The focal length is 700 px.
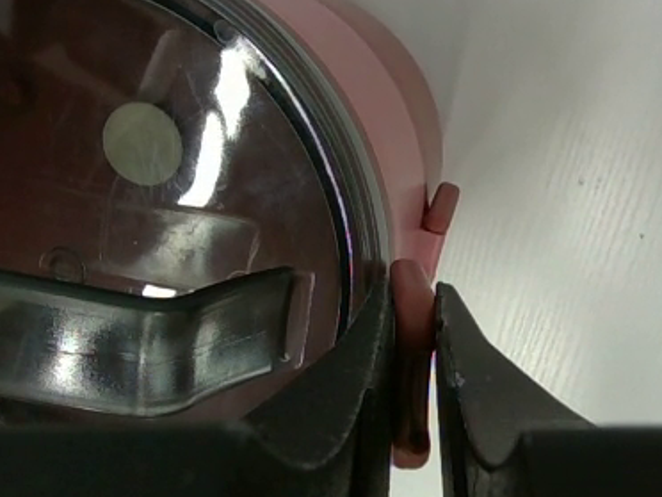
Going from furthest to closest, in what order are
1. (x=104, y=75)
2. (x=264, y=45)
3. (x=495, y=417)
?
(x=104, y=75)
(x=264, y=45)
(x=495, y=417)

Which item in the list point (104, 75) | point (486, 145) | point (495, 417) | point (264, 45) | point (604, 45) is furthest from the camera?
point (486, 145)

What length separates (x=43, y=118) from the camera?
174 millimetres

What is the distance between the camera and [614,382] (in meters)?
0.331

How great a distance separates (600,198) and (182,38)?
0.723ft

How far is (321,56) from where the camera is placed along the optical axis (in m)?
0.158

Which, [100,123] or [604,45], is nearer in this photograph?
[100,123]

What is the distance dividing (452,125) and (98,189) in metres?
0.181

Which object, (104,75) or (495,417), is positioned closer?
(495,417)

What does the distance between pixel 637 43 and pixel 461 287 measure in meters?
0.138

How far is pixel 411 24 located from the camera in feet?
0.996

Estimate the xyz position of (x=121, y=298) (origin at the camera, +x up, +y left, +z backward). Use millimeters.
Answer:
(-10, 41, -144)

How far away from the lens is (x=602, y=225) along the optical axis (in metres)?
0.310

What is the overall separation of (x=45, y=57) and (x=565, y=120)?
8.53 inches

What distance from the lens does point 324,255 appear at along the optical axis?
157 millimetres

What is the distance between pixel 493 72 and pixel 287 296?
7.43 inches

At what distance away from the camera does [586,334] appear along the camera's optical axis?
0.328m

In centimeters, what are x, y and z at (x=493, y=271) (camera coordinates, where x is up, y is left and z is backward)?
(-1.1, -7.9, -33.0)

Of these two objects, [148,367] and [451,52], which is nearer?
[148,367]

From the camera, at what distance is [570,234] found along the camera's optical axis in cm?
31.5

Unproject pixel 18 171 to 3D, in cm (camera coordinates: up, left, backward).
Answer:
(1.9, 7.6, -18.1)

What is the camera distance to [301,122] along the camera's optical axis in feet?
0.478

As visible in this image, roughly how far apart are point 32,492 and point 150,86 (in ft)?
0.457
